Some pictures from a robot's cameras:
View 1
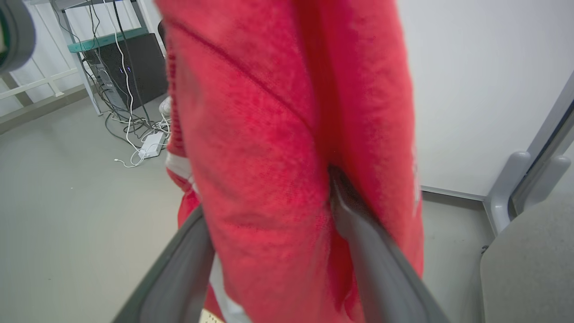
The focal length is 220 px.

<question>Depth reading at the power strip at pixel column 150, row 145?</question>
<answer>About 115.0 centimetres from the camera.</answer>
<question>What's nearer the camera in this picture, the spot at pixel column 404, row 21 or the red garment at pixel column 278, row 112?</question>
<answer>Going with the red garment at pixel column 278, row 112.</answer>
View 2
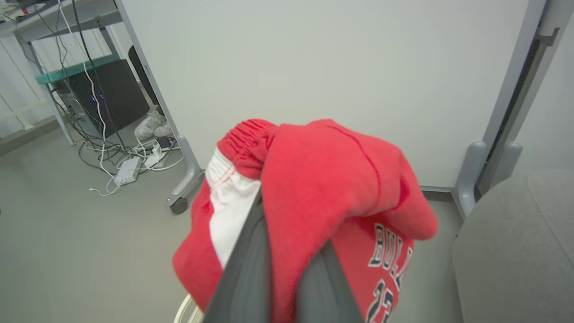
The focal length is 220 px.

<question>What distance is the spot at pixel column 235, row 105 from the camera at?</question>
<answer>Around 69.1 centimetres.</answer>
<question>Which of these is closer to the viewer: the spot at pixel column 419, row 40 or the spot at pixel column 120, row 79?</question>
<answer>The spot at pixel column 419, row 40, it seems.</answer>
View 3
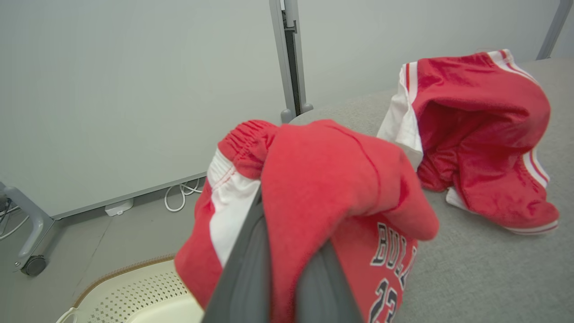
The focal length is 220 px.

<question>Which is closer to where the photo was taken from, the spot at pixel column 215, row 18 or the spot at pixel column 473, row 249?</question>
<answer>The spot at pixel column 473, row 249 is closer to the camera.</answer>
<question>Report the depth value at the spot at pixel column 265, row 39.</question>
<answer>62.2 centimetres from the camera.</answer>
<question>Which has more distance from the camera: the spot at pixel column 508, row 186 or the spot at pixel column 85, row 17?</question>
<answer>I'd go with the spot at pixel column 85, row 17.</answer>
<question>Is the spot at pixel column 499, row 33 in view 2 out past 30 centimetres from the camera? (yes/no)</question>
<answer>yes</answer>
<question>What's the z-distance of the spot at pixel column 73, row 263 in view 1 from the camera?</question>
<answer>Looks like 67.1 centimetres.</answer>
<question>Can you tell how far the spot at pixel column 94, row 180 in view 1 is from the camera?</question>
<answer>The spot at pixel column 94, row 180 in view 1 sits about 100.8 centimetres away.</answer>
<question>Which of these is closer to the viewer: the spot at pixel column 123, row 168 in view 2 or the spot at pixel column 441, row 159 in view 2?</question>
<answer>The spot at pixel column 441, row 159 in view 2 sits closer.</answer>
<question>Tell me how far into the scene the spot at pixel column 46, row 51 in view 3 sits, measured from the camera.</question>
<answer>It's about 50.3 centimetres away.</answer>
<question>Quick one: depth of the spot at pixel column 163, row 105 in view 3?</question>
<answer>It's roughly 65.2 centimetres from the lens.</answer>
